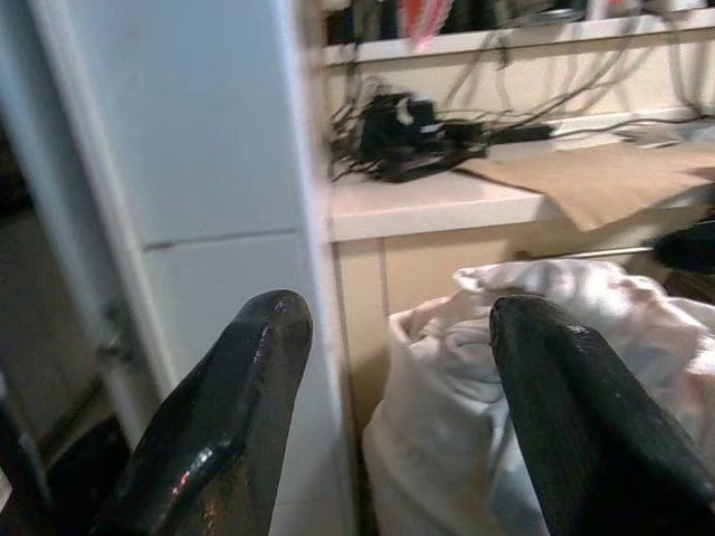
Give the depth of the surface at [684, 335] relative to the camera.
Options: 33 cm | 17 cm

33 cm

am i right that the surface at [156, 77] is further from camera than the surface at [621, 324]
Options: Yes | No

No

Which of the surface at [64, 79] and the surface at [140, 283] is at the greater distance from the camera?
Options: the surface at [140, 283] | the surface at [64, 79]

the surface at [140, 283]

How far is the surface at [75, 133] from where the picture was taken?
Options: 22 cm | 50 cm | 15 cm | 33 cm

33 cm

